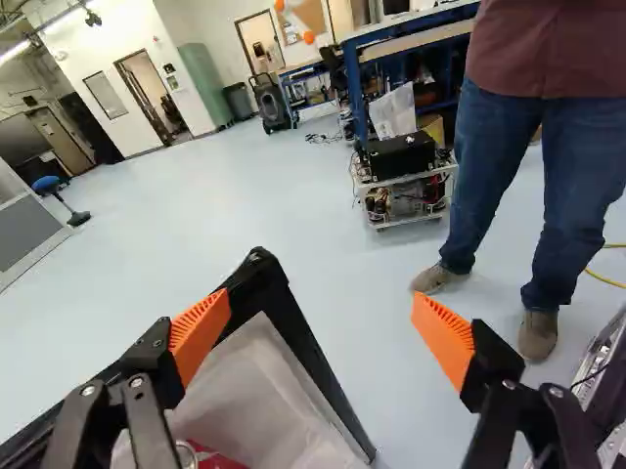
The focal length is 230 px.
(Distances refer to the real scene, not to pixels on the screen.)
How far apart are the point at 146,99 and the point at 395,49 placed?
6.624 metres

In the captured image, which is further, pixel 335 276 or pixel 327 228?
pixel 327 228

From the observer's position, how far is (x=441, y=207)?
1.327 m

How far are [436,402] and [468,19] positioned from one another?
2.233 metres

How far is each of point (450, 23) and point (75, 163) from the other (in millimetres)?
8539

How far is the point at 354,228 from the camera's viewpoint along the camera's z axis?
153.9cm

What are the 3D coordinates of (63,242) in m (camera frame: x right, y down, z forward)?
(-3.223, -0.042, 2.763)

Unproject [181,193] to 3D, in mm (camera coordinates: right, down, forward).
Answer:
(-1857, -680, 3007)

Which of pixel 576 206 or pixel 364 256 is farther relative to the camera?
pixel 364 256

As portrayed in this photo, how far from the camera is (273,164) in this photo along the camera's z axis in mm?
2984

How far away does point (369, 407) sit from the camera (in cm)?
75.8

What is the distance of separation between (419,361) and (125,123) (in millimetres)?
7998

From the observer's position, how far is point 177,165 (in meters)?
4.334

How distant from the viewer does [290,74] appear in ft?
12.650

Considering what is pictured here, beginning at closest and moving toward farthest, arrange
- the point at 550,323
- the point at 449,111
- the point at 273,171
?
the point at 550,323
the point at 449,111
the point at 273,171

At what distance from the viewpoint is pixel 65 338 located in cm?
141.5

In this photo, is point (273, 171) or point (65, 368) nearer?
point (65, 368)

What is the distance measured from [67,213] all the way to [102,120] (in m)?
3.936

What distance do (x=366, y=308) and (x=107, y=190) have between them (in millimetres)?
5621

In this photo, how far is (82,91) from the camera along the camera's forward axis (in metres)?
5.198

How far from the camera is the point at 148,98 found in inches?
218.69

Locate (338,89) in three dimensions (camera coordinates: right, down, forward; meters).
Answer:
(0.203, -2.124, 3.126)

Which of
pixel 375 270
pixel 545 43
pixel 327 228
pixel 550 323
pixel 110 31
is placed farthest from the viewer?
pixel 110 31
